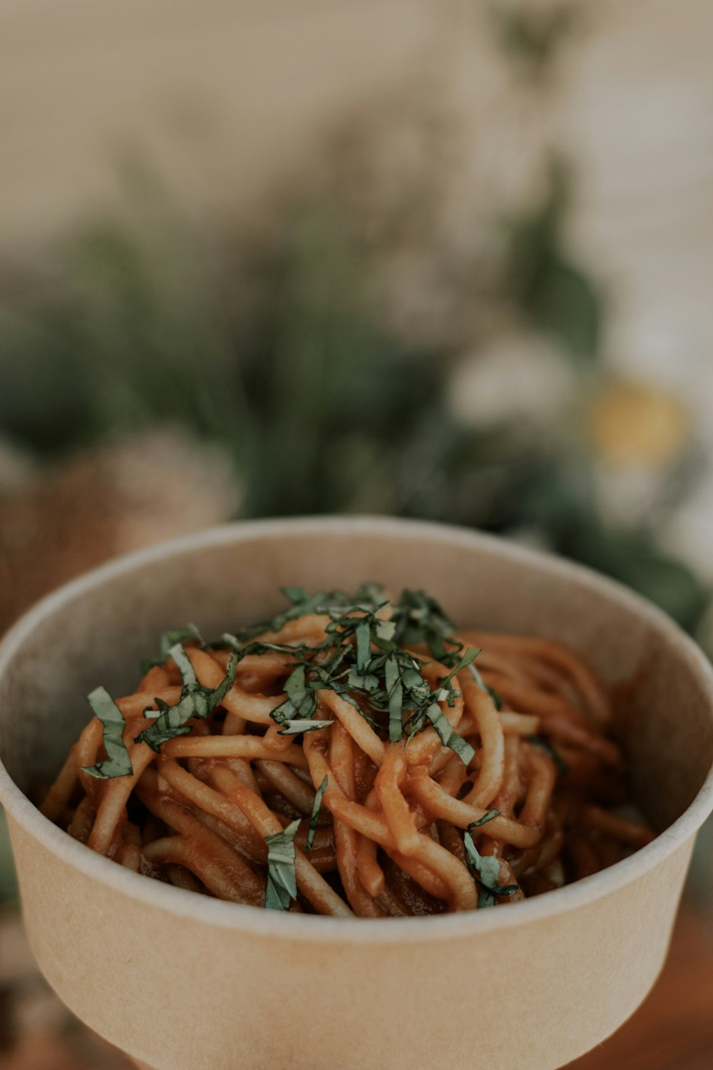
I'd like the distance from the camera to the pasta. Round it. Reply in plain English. 30 cm or so.
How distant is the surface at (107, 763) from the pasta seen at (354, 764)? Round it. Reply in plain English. Just about 5 cm.
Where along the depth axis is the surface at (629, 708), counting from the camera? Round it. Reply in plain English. The surface at (629, 708) sits about 35 cm away.
